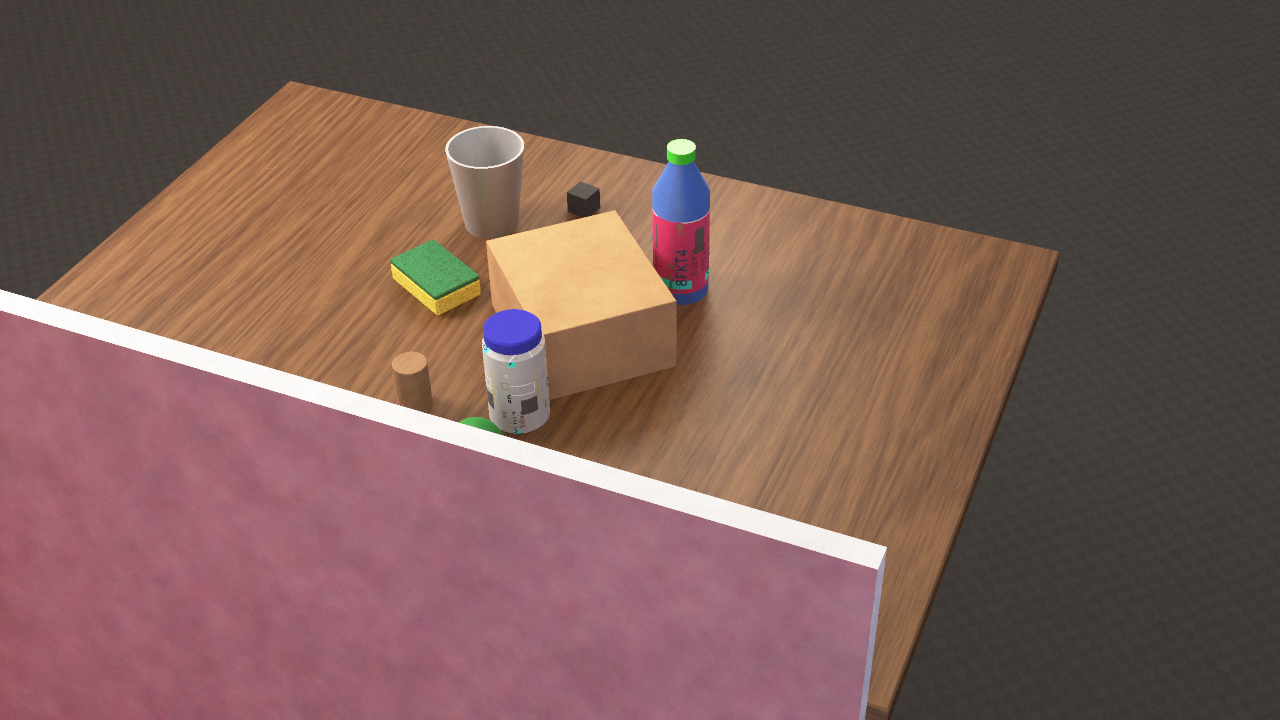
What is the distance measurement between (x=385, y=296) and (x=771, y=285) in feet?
1.42

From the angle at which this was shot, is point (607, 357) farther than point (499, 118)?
No

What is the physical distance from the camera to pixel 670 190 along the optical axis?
163.2 cm

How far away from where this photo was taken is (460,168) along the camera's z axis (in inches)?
68.85

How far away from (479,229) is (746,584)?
89.7cm

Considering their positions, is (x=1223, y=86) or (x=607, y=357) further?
(x=1223, y=86)

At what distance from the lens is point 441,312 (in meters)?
1.71

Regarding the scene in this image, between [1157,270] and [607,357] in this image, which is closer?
[607,357]

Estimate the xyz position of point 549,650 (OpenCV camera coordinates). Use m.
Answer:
(-0.066, 0.213, 1.138)

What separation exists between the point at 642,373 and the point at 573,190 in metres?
0.32

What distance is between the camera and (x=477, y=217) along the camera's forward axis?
179.6 cm

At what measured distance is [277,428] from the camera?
1.11 metres

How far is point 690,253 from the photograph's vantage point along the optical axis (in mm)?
1674

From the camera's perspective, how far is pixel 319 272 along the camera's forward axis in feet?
5.82

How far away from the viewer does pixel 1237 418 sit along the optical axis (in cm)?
258.7

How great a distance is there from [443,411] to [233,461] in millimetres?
448

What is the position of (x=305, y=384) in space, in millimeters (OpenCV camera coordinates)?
(-234, 17, 1085)
